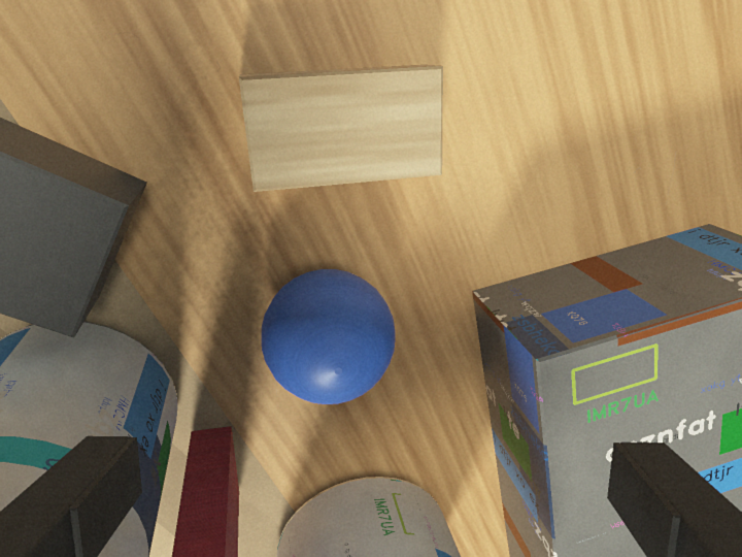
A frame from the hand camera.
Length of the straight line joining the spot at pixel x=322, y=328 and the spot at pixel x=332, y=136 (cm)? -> 5.4 cm
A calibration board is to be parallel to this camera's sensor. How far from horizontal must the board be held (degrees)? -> 25°
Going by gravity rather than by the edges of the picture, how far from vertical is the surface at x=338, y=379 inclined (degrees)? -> 81°
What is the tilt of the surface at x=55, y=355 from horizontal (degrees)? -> 90°
